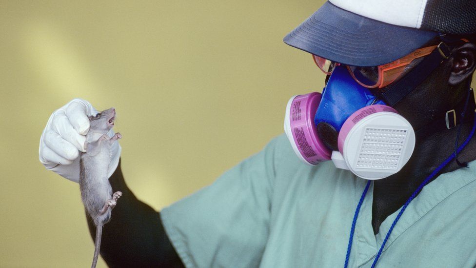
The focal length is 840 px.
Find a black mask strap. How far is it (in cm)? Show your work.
Position in the image: (414, 76)
Opposite edges: (384, 100), (449, 48)
Size in pixels = √((449 - 384)² + (100 - 48)²) = 83 px
Physical size ≈ 11.1 cm
Depth = focal length · physical size / size in pixels = 840 · 11.1 / 83 = 112.3 cm
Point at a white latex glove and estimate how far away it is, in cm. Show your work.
Position in the image: (69, 139)
Opposite edges: (65, 176), (76, 98)
Size in pixels = √((76 - 65)² + (176 - 98)²) = 79 px
Physical size ≈ 10.7 cm
Depth = focal length · physical size / size in pixels = 840 · 10.7 / 79 = 113.8 cm
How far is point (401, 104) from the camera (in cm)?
113.0
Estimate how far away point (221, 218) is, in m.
1.314
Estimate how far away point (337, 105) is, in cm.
112.6
